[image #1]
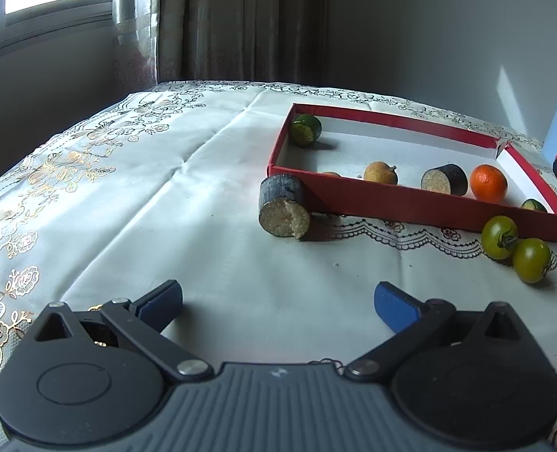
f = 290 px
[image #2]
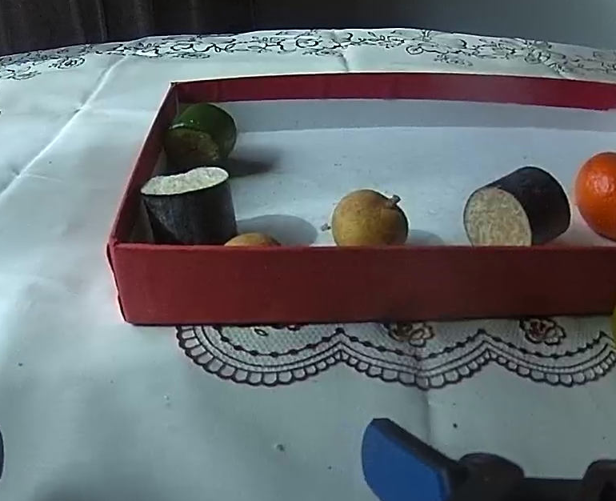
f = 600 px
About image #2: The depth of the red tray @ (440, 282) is 0.202 metres.
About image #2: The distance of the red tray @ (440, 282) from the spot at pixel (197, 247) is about 0.083 metres.
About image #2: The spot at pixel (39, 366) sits 0.187 metres from the camera.
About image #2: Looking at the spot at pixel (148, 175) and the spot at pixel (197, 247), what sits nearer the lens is the spot at pixel (197, 247).
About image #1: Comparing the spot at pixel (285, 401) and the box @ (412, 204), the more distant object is the box @ (412, 204).
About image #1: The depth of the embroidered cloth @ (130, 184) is 0.250 metres.
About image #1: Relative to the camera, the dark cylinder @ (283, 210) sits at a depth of 0.191 metres.
